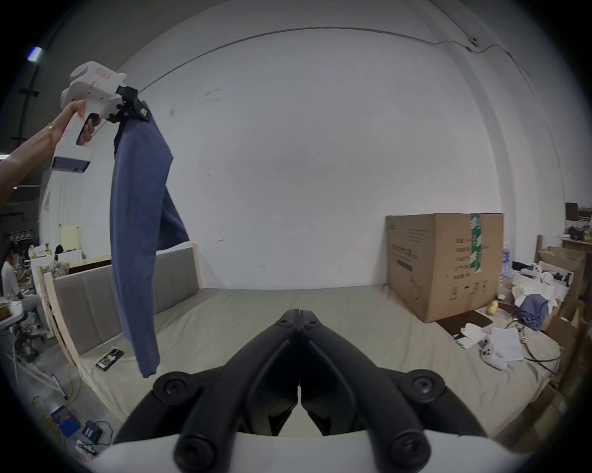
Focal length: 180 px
Q1. Checking: how far is pixel (420,301) from pixel (363,136)?
A: 0.681 metres
B: 1.149 metres
C: 0.404 metres
D: 0.239 metres
A1. B

Q2. Between pixel (250,217) and pixel (201,303), which is further from where the shot was taken?
A: pixel (201,303)
B: pixel (250,217)
A2. B

Q3. distance from pixel (363,136) to pixel (250,217)?
A: 1.045 metres
B: 0.522 metres
A3. A

Q4. Pixel (169,139) vs pixel (363,136), which is nearer the lens?
A: pixel (169,139)
B: pixel (363,136)
A4. B

Q5. What's the length of the vector from pixel (201,303) to pixel (417,134)?
A: 2.032 metres
B: 3.746 metres
C: 1.103 metres
D: 6.905 metres
A5. A

Q6. What distance is pixel (420,301) from the camera at?
A: 0.975 metres
B: 0.686 metres
A6. B

Q7. From where this photo was taken, how far away is pixel (363,136)?
A: 0.618 metres
B: 2.101 metres
C: 1.140 metres
D: 3.873 metres
A7. C

